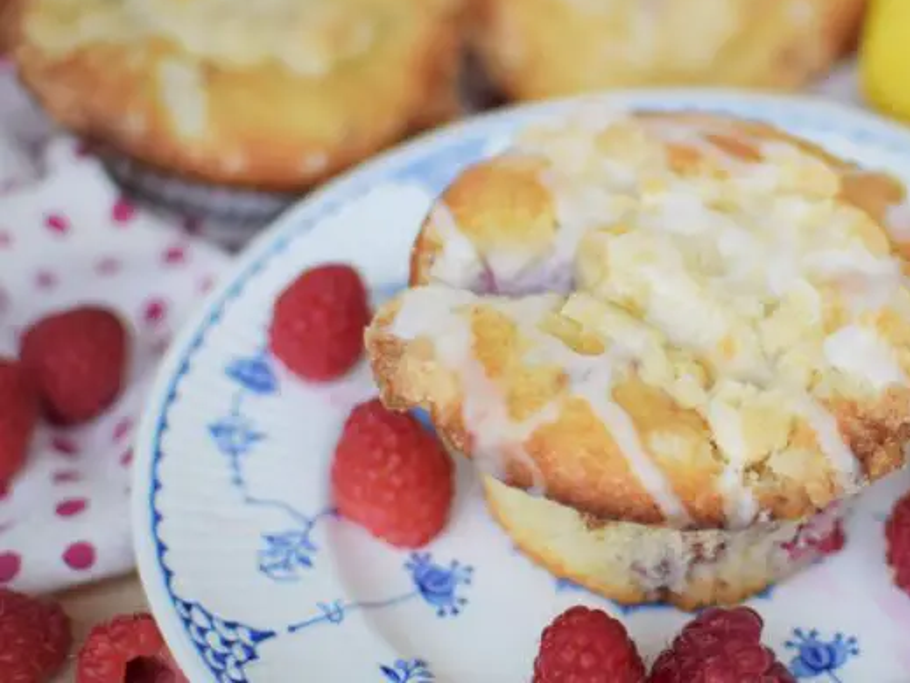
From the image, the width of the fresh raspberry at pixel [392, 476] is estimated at 18 mm.
